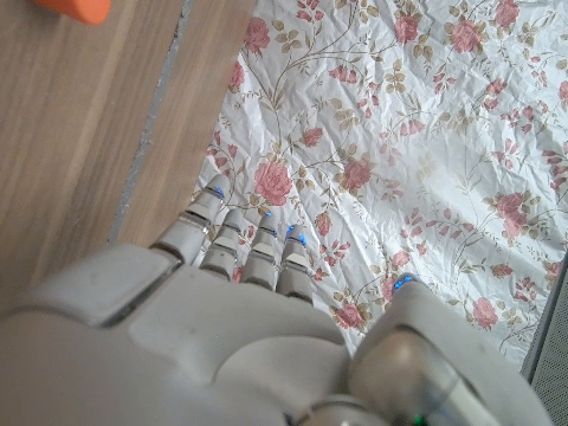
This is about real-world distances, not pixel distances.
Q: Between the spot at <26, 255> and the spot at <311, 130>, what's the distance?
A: 473 mm
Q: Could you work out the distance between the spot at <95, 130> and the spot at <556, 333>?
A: 1536 mm
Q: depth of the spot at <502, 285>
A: 604 mm
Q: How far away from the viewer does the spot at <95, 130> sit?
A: 185 mm
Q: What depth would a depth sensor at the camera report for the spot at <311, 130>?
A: 542 mm
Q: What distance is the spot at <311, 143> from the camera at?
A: 546 mm
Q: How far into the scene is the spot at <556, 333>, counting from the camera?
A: 1029 mm
